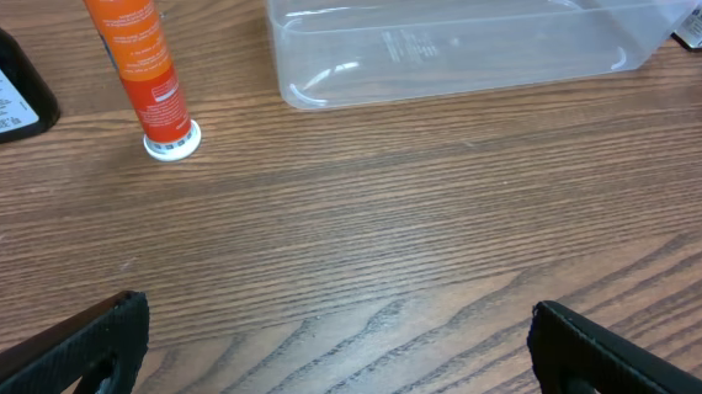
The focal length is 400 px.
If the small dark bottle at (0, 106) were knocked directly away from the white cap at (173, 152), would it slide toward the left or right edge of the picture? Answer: left
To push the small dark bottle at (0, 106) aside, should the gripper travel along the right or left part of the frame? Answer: left
